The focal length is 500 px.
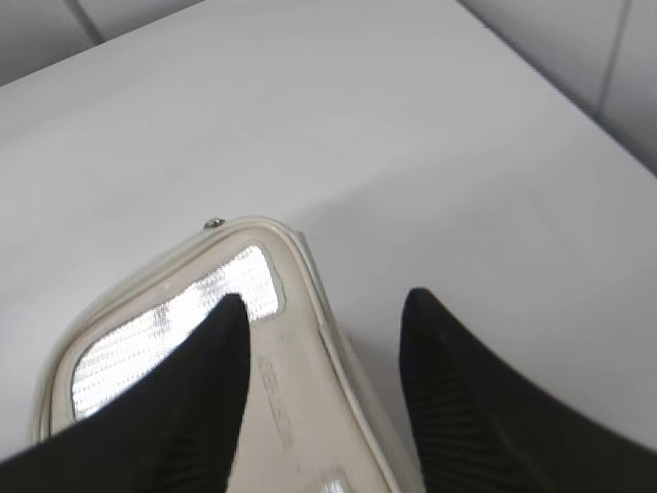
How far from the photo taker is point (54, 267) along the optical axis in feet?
1.481

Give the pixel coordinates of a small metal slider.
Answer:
(213, 223)

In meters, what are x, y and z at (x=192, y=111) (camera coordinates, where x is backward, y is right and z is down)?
(-0.531, -0.145, -0.122)

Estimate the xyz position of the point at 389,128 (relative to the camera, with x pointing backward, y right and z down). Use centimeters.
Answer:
(-44.9, 5.2, -8.8)

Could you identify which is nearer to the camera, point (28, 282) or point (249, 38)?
point (28, 282)

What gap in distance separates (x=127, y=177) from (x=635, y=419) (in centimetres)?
45.4

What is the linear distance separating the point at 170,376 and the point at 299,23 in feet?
1.824

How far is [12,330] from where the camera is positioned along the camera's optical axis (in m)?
0.423

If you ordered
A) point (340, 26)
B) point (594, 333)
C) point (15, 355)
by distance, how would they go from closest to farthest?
point (594, 333) < point (15, 355) < point (340, 26)

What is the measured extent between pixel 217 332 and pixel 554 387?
0.856 feet

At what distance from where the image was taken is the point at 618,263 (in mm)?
331

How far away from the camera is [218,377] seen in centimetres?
9.3

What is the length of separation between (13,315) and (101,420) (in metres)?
0.434

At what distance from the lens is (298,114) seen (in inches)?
19.24

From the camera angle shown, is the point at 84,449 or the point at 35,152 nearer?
the point at 84,449

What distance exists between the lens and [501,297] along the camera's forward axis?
1.104 ft

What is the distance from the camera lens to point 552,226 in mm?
358

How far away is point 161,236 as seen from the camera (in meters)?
0.442
